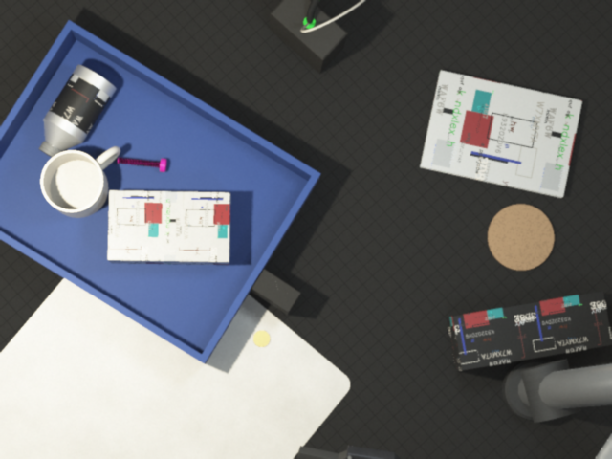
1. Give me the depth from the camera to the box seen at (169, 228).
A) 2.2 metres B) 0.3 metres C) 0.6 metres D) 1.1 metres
A) 2.2 metres
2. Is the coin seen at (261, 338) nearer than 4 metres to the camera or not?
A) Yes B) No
A) Yes
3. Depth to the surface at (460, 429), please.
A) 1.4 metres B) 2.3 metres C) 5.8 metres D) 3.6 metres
B) 2.3 metres
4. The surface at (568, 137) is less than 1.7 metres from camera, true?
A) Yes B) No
B) No
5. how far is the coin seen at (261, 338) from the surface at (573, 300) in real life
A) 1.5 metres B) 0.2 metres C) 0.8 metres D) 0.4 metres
D) 0.4 metres
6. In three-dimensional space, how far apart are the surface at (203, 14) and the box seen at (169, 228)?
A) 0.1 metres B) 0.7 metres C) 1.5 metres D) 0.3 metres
D) 0.3 metres
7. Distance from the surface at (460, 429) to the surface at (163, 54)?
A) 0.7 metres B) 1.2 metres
A) 0.7 metres
